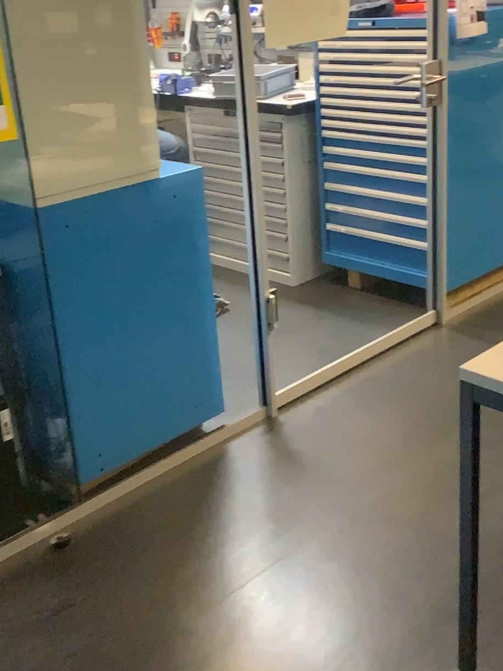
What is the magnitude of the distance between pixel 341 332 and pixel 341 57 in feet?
3.99

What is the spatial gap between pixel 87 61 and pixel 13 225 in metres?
0.48

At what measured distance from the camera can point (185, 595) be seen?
2256mm

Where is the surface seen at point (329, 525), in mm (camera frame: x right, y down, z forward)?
(218, 526, 2482)

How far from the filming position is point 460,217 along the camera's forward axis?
147 inches

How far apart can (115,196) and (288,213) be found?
1819mm

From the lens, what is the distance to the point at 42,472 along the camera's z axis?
2.71 metres

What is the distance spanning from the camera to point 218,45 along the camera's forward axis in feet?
14.4

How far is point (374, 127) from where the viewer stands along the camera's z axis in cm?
374

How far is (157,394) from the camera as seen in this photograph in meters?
2.78

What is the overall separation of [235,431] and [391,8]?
2.28m

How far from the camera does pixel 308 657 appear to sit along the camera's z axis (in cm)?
204

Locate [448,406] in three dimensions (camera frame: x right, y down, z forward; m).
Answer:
(0.69, 0.25, 3.09)

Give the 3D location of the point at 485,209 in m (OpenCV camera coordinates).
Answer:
(1.05, -0.57, 3.88)

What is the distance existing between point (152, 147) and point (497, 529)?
1.44 meters

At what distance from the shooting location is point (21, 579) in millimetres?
2370

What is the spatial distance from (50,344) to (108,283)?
0.24m

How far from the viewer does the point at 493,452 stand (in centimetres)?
277
